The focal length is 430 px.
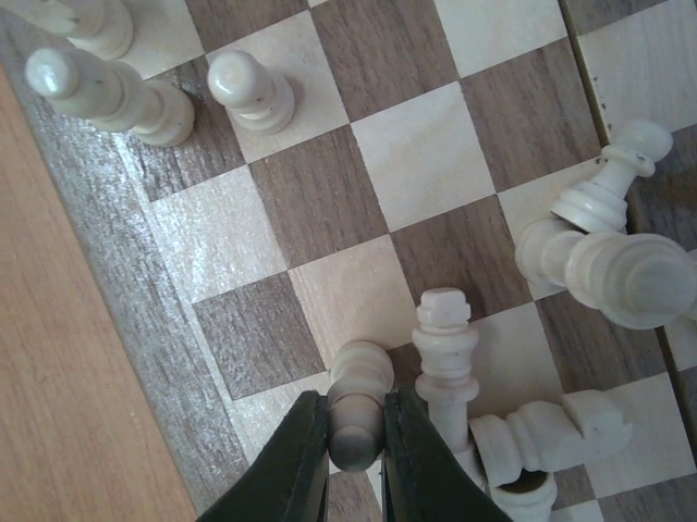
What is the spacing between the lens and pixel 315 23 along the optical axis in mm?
109

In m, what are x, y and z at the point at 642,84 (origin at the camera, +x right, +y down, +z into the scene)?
(0.073, -0.044, 0.105)

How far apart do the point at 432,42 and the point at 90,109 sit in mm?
80

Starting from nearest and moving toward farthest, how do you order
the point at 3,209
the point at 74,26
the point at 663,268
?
the point at 663,268, the point at 74,26, the point at 3,209

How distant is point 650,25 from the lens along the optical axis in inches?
4.07

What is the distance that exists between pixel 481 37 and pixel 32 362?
0.598 feet

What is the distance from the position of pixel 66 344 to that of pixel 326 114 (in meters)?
0.124

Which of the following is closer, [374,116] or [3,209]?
[374,116]

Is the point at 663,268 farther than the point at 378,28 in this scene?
No

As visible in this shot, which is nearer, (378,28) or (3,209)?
(378,28)

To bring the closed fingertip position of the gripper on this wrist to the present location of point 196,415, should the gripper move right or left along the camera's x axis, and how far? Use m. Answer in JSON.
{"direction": "left", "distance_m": 0.046}

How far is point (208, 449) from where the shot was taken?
0.417 feet

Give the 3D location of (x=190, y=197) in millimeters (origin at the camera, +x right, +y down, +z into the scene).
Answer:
(-44, -17, 117)

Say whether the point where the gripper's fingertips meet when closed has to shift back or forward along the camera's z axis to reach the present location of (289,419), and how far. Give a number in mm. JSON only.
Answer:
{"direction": "back", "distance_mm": 22}

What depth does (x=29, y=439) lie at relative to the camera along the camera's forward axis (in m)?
0.158

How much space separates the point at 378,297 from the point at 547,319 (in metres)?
0.046

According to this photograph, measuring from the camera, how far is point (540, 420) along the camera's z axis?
107mm

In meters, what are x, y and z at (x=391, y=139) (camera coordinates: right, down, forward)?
(0.011, -0.031, 0.111)

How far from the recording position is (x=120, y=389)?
0.502 feet

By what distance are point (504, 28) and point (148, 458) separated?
0.180m

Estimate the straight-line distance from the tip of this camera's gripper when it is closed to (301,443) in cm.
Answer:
3.2

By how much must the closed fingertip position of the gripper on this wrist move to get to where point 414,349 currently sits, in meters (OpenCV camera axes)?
(0.017, -0.009, 0.023)

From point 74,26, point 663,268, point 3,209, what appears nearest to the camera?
point 663,268

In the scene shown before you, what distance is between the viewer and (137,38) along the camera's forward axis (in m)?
0.112

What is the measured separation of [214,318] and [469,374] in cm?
7.2

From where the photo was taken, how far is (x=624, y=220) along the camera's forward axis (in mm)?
97

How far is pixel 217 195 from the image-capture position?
117 millimetres
